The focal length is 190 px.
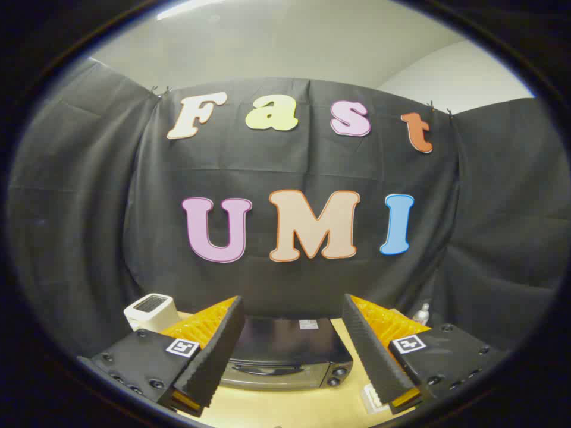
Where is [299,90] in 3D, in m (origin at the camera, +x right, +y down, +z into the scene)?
(0.057, -0.683, 0.756)

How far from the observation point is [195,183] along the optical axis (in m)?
0.750

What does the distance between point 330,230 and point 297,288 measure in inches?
12.43

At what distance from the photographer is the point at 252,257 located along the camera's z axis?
0.765 m

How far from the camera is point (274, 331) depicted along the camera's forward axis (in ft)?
1.395

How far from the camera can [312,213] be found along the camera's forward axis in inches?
30.10

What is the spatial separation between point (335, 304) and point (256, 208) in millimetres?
600

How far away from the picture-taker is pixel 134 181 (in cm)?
73.1

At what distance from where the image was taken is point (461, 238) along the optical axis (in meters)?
0.725

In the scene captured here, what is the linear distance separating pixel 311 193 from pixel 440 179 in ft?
2.391

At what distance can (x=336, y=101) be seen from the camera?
2.506 ft

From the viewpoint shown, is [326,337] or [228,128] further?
[228,128]

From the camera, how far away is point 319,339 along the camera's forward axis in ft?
1.236

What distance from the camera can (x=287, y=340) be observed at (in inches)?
14.98

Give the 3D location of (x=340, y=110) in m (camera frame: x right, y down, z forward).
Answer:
(0.248, -0.562, 0.765)

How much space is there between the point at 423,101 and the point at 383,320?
143.7 centimetres

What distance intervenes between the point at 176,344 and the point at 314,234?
2.388ft

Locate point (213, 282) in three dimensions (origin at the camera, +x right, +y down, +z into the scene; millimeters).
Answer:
(-317, 339, 763)

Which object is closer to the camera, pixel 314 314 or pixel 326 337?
pixel 326 337

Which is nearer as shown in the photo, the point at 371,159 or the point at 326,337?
the point at 326,337

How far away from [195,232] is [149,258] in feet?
1.040
